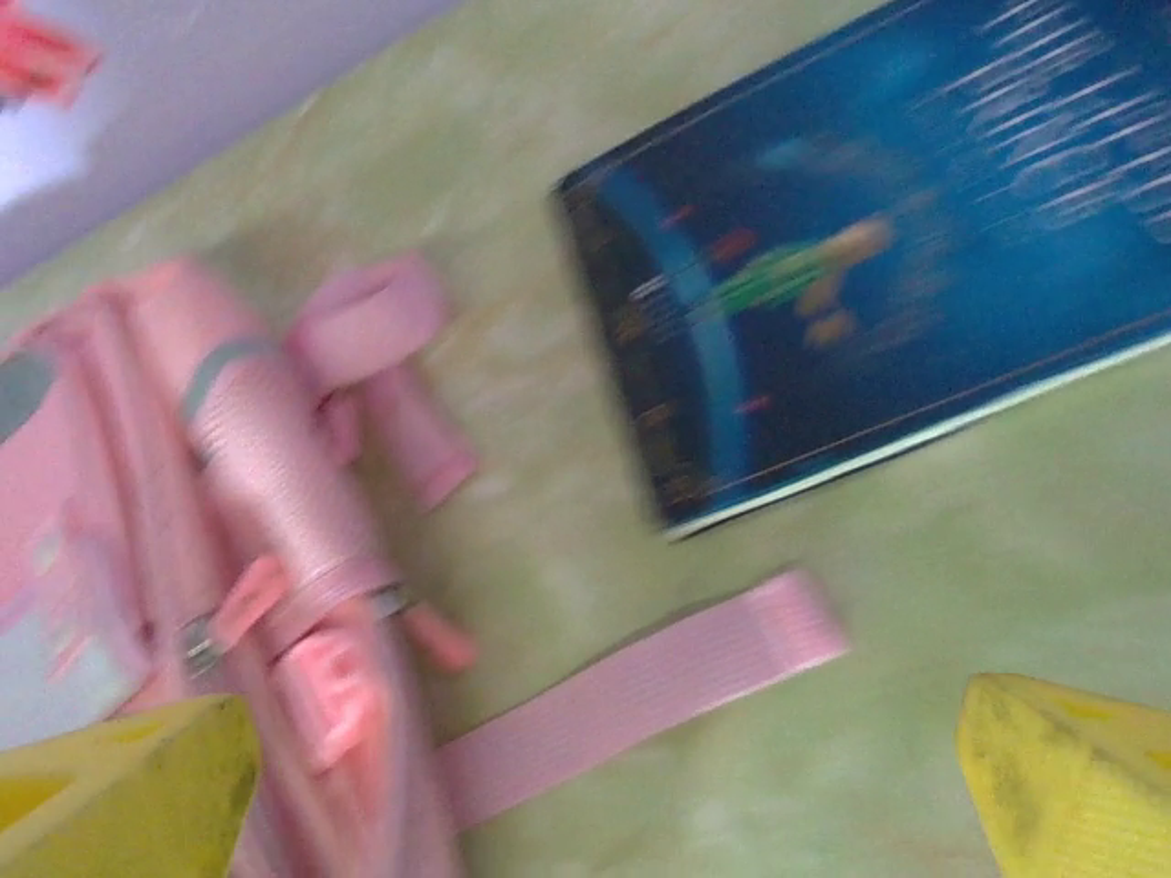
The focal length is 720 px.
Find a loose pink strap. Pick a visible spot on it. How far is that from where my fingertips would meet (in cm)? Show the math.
Where the fingertips would meet: pixel (604, 719), depth ≈ 9.3 cm
Loose pink strap: pixel (632, 705), depth ≈ 21.0 cm
Forward = object depth − fingertip depth = 21.0 − 9.3 = 11.7 cm
Right of the fingertips ≈ 1.1 cm
Down from the fingertips ≈ 4.2 cm
Distance = √(forward² + right² + down²) = √(11.7² + 1.1² + 4.2²) = 12.5 cm
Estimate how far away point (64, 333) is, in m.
0.280
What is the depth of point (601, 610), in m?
0.223
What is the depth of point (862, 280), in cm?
20.8
